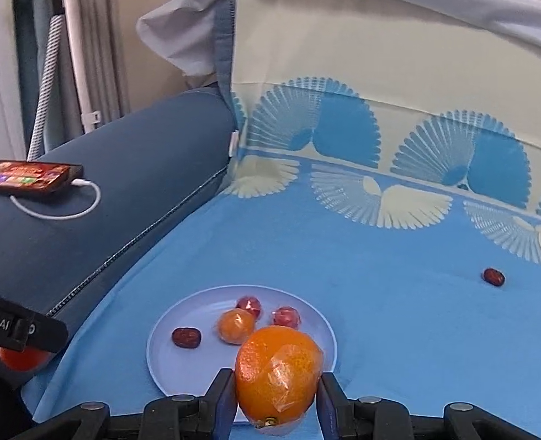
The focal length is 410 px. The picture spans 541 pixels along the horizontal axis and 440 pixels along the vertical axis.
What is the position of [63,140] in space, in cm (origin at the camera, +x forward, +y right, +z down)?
(98.0, -54.1, -22.6)

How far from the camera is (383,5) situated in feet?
2.247

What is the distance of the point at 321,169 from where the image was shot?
0.817 meters

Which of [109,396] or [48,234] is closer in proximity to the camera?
[109,396]

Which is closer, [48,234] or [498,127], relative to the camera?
[48,234]

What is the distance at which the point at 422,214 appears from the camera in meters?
0.705

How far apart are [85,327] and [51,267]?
0.266ft

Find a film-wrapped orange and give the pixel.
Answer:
(279, 375)

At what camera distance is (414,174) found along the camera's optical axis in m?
0.762

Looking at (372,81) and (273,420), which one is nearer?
(273,420)

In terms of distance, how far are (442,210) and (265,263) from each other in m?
0.355

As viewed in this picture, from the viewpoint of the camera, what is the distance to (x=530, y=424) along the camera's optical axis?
0.326m

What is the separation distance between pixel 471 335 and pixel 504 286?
131 mm

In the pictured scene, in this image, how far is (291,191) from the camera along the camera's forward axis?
2.583 ft

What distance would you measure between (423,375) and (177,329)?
27.6cm

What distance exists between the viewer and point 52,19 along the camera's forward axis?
2.478 ft

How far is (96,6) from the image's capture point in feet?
3.197

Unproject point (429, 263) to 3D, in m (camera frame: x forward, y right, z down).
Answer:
(0.582, 0.237, 0.060)
